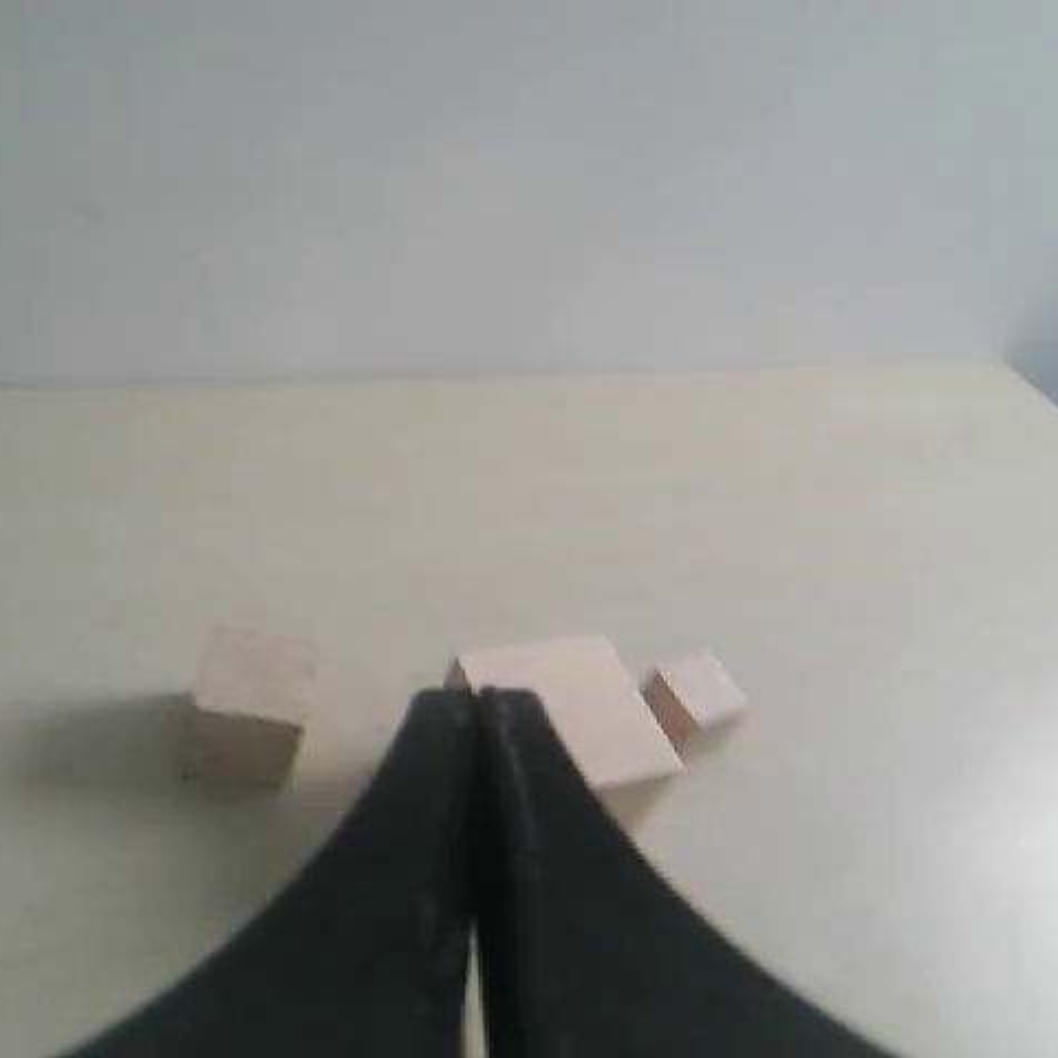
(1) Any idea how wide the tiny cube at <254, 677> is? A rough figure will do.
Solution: about 5 centimetres
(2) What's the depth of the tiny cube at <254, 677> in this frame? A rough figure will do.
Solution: about 48 centimetres
